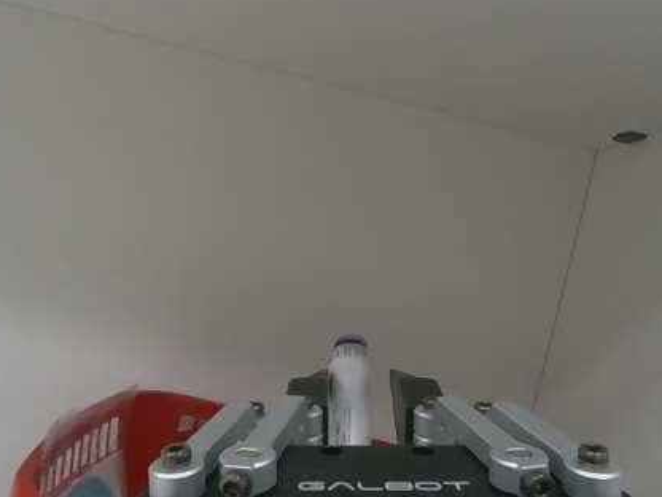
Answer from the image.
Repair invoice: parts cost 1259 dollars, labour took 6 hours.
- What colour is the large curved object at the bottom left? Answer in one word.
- Red
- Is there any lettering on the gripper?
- Yes, there is lettering on the front of the gripper's body.
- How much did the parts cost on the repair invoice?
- The parts cost 1259 dollars.
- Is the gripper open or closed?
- It is open.
- What's the z-distance of the spot at <389, 214> from the camera?
- 15 inches
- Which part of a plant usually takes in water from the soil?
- The roots
- How far into the scene is the spot at <615, 217>, counting from the camera?
- 14 inches
- Range to the spot seen at <85, 491>?
- 12 inches
